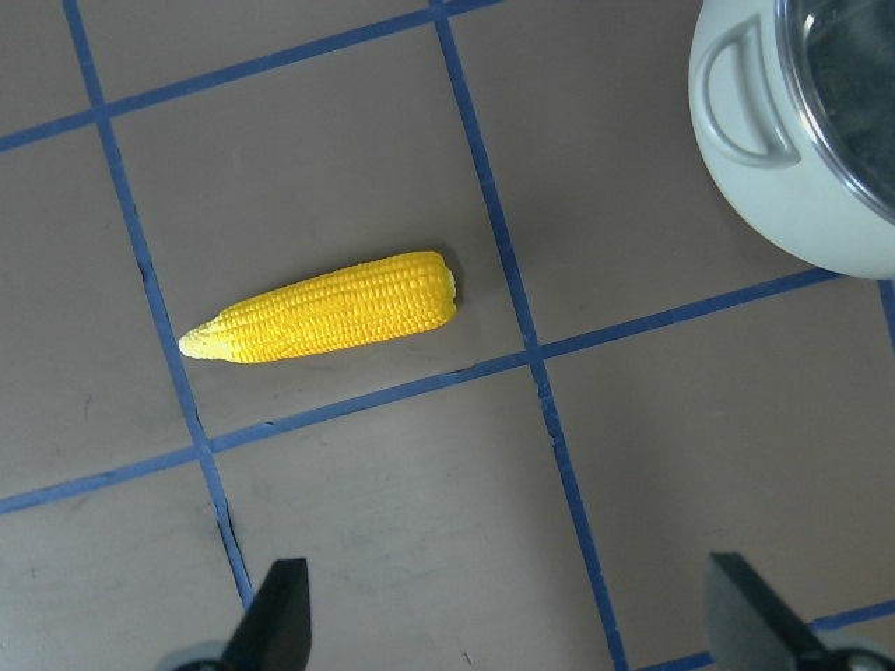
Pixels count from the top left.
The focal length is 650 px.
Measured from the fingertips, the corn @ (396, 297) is 256 millimeters away.
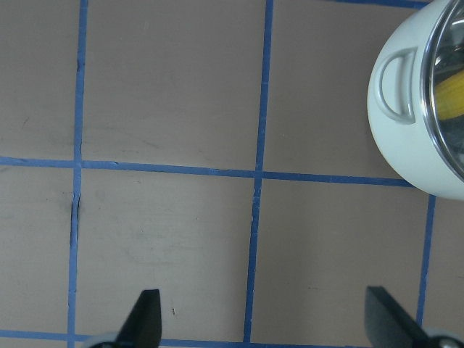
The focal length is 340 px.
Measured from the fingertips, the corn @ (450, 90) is 349 millimeters away.
